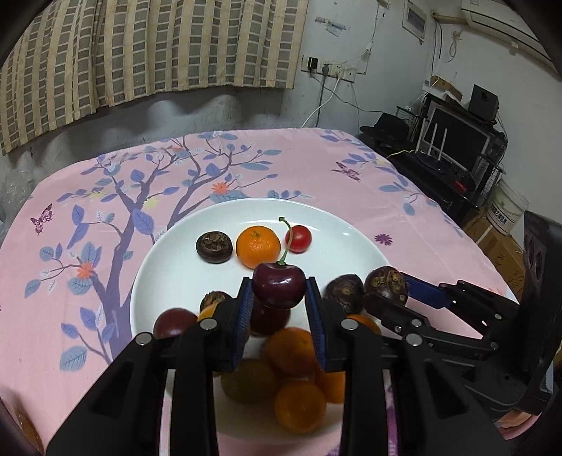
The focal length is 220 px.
Q1. Which is farther from the spot the photo was taken from, the surface at (128, 136) or the surface at (163, 299)?
A1. surface at (128, 136)

Q2. Looking at this photo, what's the depth of the surface at (290, 225)? (Unit: cm) No need to be exact.
A2. 26

Q3. How far into the scene is the surface at (138, 239), counting from the camera? (Unit: cm) No need to be exact.
A3. 23

